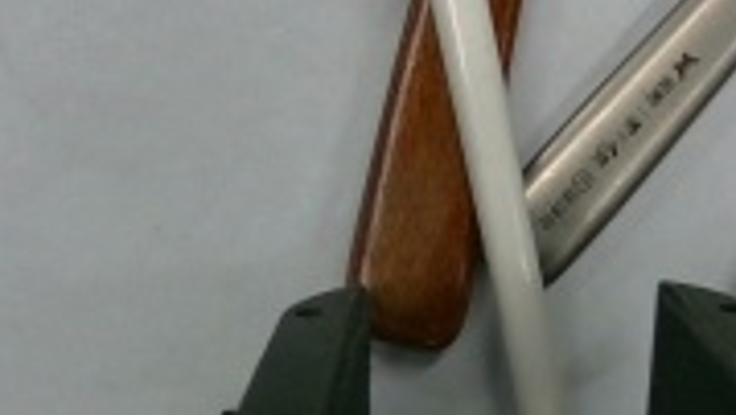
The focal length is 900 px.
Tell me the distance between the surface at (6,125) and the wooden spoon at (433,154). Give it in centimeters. Estimated: 5.4 cm.
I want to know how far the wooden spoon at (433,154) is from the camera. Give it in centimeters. That's 11.4 cm.
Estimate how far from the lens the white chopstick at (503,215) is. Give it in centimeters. Maybe 11.1 cm.
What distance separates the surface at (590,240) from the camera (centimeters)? That's 11.9 cm.
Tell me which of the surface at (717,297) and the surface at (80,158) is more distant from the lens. My answer is the surface at (80,158).
